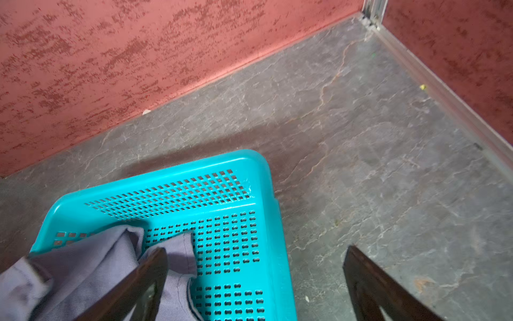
**How far forward along the tool axis does the basket at pixel (249, 158) sit relative to the gripper's fingertips?**
Roughly 13.6 centimeters ahead of the tips.

**What's the left-right separation from the fingertips to the basket at pixel (249, 158)?**
0.6 centimeters left.

